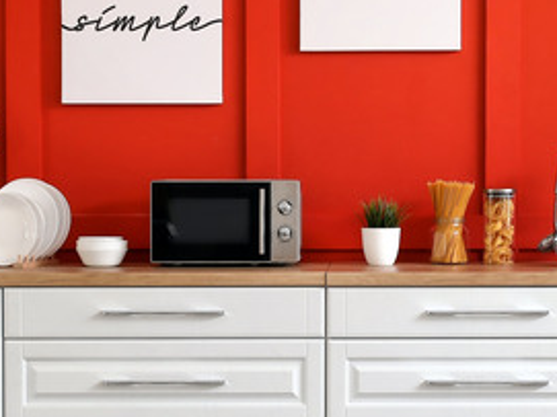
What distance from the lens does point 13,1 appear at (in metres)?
3.46

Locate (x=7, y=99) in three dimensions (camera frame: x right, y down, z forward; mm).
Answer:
(-847, -342, 3474)

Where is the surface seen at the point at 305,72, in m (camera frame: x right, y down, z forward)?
(0.09, -0.43, 3.41)

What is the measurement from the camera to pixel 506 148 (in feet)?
11.0

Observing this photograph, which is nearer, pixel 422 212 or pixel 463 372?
pixel 463 372

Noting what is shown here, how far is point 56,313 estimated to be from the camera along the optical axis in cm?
298

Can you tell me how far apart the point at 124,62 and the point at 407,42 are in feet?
2.94

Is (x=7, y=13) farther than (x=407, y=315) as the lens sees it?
Yes

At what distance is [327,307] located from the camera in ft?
9.54

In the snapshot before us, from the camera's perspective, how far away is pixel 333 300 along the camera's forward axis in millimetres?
2904

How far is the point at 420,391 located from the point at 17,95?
5.20 ft

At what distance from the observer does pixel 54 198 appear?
335cm

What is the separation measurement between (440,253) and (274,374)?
0.66 m

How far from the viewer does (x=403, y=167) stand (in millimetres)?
3405

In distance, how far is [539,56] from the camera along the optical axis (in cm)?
335

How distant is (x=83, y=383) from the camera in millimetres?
2969

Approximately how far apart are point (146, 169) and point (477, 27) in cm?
114

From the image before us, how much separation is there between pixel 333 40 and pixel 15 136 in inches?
41.3

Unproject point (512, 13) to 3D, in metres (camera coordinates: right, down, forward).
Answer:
(0.74, -0.61, 3.33)

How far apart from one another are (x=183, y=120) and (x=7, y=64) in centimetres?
58
